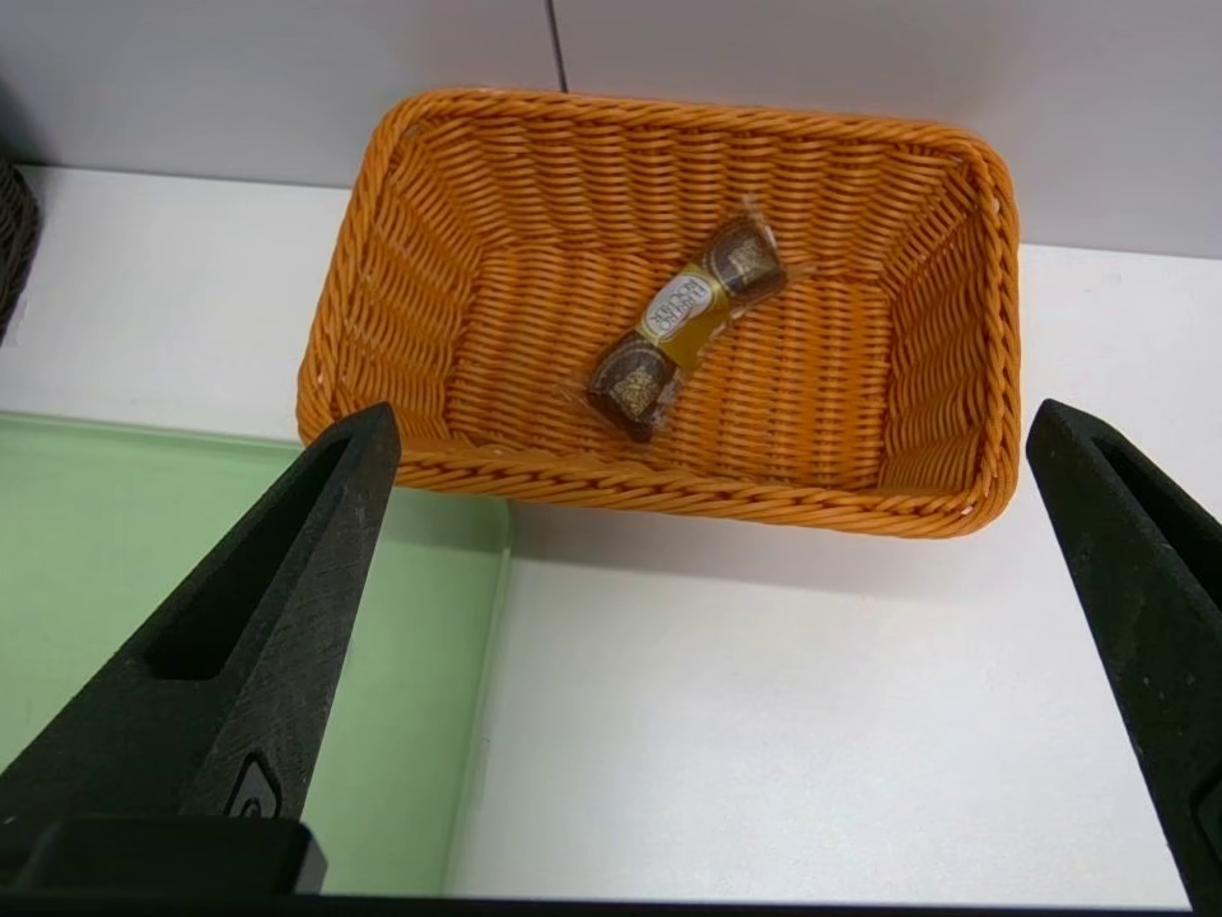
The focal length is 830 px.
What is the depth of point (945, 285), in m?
0.39
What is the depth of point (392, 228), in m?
0.39
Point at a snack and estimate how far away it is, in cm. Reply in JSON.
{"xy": [690, 320], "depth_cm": 39.0}
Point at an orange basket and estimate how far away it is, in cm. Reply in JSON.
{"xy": [657, 496], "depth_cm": 32.2}
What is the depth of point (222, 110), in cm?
43.4
